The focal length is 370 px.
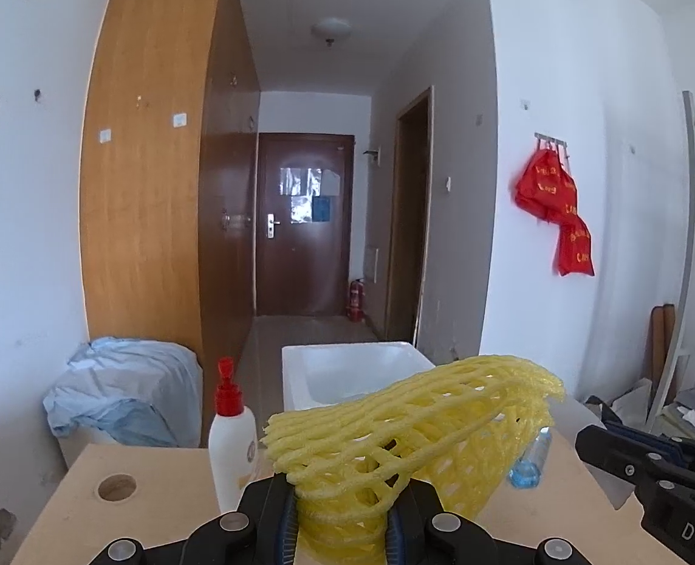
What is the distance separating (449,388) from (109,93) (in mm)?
1868

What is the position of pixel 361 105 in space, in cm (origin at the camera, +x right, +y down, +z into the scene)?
(16.1, -201.6, 389.8)

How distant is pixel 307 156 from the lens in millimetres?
3903

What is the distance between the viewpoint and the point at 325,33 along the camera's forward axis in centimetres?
234.6

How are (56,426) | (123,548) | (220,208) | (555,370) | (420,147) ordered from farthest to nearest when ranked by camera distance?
(420,147) > (220,208) > (555,370) > (56,426) > (123,548)

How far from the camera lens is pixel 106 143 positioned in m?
1.337

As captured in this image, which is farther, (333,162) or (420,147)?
(333,162)

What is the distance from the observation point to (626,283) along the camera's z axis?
1.742 meters

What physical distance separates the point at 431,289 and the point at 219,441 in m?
2.055

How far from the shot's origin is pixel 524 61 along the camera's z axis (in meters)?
1.448

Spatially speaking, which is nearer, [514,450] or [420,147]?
[514,450]

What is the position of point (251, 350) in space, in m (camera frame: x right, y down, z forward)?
(-0.803, 0.553, 3.007)

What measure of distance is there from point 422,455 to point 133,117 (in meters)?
1.764

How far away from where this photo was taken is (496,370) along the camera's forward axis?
11.5cm

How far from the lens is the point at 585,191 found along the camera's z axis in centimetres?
160.2

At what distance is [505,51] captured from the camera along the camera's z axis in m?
1.429

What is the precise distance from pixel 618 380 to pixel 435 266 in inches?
55.38
